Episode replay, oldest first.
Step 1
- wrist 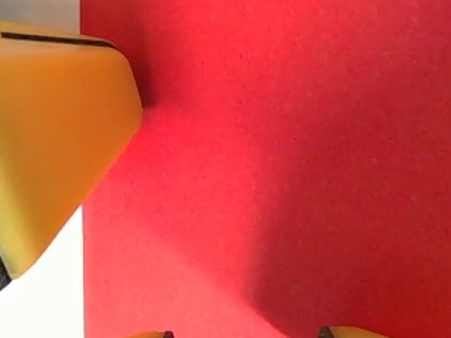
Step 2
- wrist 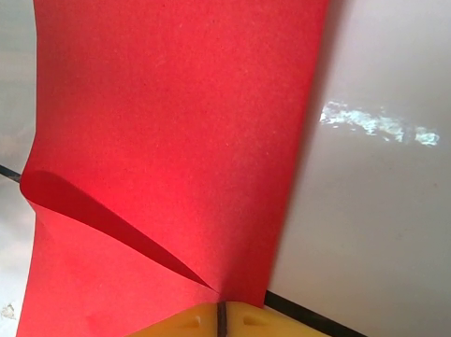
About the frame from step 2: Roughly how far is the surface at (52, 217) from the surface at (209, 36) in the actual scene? The vector from the surface at (52, 217) to the surface at (209, 36) has a length of 88 millimetres.
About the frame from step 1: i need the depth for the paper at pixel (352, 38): Judging by eye, the paper at pixel (352, 38) is 92 millimetres from the camera.
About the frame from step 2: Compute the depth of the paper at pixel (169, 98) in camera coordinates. The distance between the lens and the paper at pixel (169, 98) is 91 millimetres.
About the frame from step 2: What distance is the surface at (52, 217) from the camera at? The z-distance from the camera to the surface at (52, 217) is 128 millimetres.
